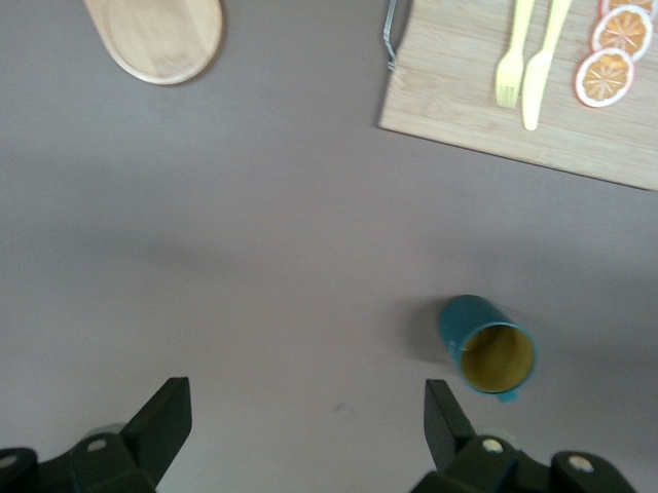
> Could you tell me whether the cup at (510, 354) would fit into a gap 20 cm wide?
yep
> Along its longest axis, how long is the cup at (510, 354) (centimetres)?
about 11.5 cm
